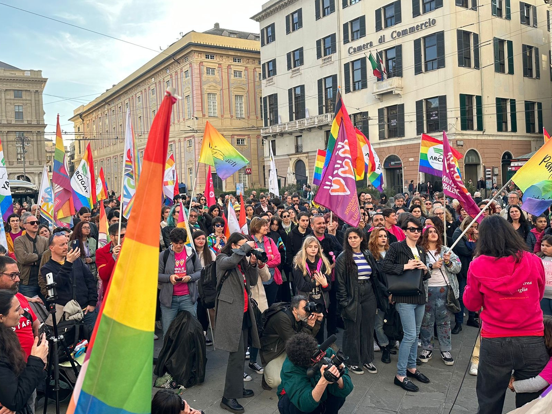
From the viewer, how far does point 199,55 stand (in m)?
44.2

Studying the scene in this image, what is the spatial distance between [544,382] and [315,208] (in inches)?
311

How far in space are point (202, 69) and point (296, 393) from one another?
143 feet

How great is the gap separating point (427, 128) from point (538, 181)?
23.3 meters

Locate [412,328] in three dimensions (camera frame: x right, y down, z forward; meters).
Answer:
(1.49, 1.34, 5.54)

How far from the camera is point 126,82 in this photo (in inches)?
2319

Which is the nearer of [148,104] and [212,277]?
[212,277]

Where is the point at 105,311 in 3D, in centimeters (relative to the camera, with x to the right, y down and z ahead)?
(-55, 34, 158)

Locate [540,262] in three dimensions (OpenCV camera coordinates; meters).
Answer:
(2.01, 0.43, 3.91)

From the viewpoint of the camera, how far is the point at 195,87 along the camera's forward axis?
44415 millimetres

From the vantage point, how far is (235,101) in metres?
46.8

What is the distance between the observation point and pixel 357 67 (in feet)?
110

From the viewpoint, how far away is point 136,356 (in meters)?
1.58

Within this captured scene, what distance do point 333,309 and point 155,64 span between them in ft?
156

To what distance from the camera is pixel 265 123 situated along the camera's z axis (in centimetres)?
4158

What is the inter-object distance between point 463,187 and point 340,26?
28.5 metres

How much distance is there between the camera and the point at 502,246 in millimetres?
3780

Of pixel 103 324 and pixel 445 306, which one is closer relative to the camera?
pixel 103 324

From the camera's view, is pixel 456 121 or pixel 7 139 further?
pixel 7 139

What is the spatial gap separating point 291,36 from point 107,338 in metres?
39.4

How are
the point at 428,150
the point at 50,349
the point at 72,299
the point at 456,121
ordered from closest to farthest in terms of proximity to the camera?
1. the point at 50,349
2. the point at 72,299
3. the point at 428,150
4. the point at 456,121

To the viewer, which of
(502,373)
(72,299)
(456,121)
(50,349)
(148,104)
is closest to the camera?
(502,373)

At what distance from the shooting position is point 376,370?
19.4 feet
